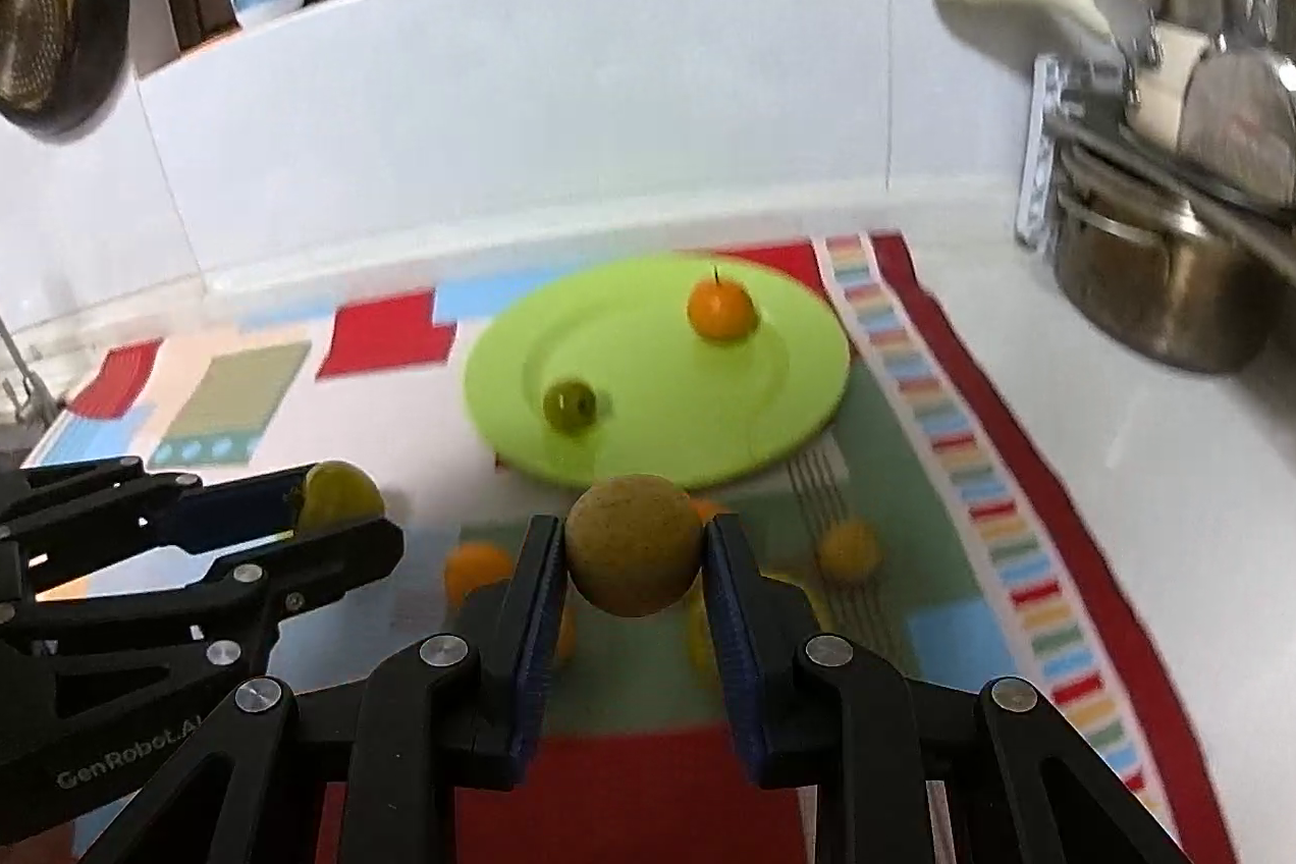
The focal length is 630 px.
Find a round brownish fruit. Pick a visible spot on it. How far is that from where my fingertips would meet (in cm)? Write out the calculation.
Where the fingertips would meet: at (639, 535), depth ≈ 12.9 cm
Round brownish fruit: at (633, 559), depth ≈ 10.9 cm
Forward = object depth - fingertip depth = 10.9 - 12.9 = -2.0 cm
Right of the fingertips ≈ -0.1 cm
Down from the fingertips ≈ -0.1 cm
Straight-line distance = √(forward² + right² + down²) = √((-2.0)² + (-0.1)² + (-0.1)²) = 2.0 cm
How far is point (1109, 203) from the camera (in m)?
0.312
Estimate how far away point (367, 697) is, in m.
0.063
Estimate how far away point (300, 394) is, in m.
0.398
